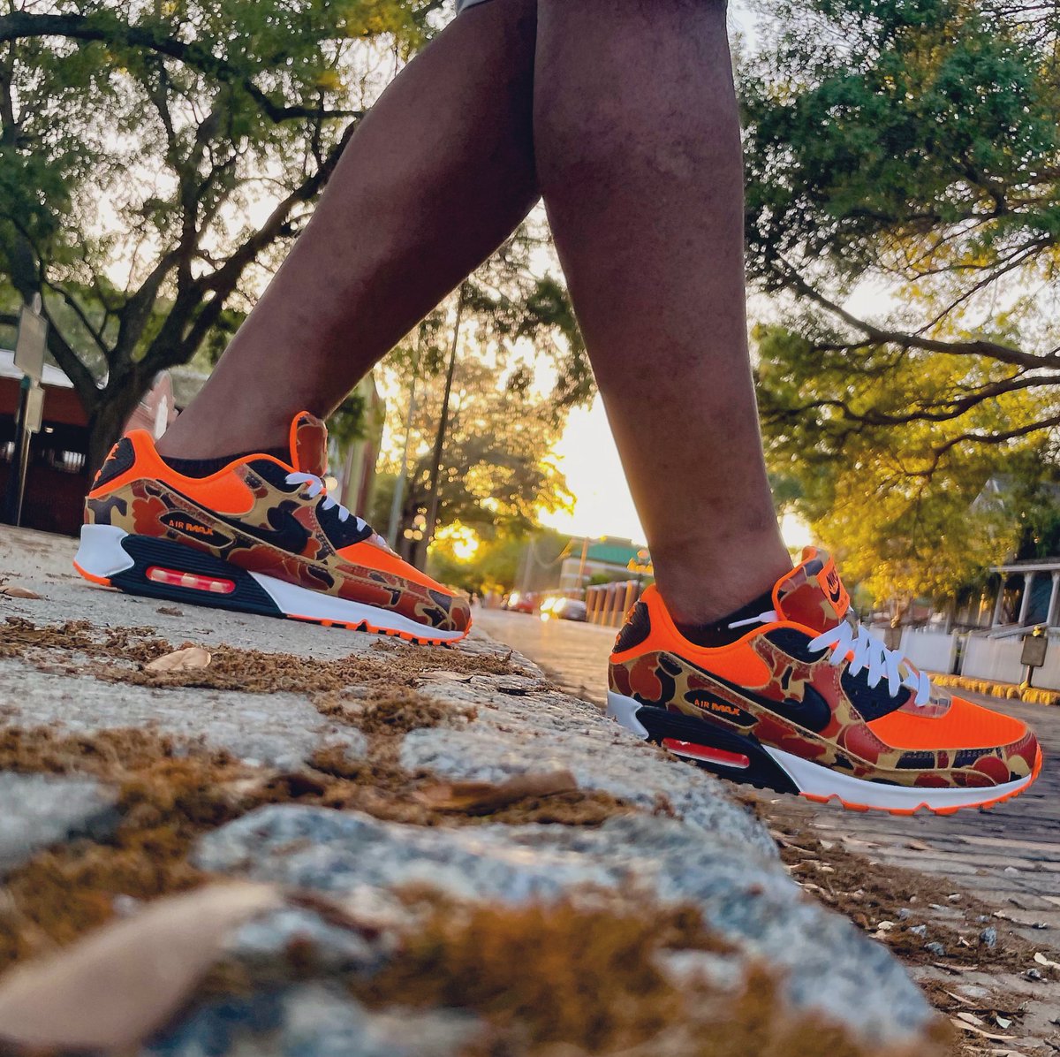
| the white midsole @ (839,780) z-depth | 1097 mm |
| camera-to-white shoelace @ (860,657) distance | 1110 mm |
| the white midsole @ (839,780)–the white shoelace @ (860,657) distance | 84 mm |
